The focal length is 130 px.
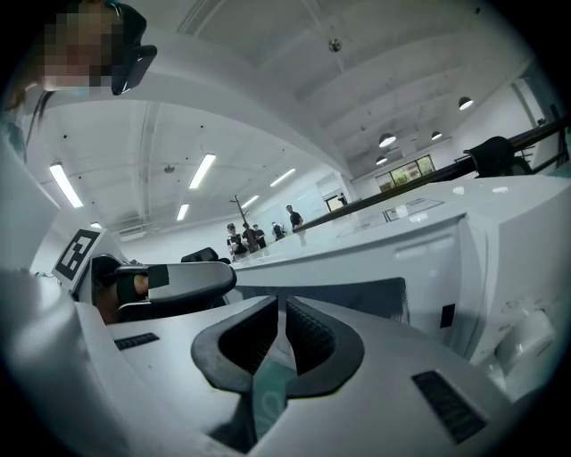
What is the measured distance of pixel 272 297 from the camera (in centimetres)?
9.7

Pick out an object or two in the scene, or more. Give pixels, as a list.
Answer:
- control knob (527,344)

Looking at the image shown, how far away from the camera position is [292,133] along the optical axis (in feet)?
5.179

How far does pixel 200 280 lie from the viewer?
3.92 inches

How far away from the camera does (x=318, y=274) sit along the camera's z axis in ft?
0.376

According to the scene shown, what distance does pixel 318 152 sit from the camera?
229.5 cm

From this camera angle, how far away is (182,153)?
245.6cm

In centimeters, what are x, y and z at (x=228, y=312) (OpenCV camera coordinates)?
(-3.4, 5.3, 7.2)

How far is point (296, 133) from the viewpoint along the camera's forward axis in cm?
161.0

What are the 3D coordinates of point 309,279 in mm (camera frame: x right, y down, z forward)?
(24, 49, 119)

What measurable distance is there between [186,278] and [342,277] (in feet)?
0.434

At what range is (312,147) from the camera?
6.850 feet

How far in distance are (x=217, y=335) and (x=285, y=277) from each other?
0.288ft

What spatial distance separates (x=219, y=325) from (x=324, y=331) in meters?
0.056

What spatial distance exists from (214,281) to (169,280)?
38 millimetres
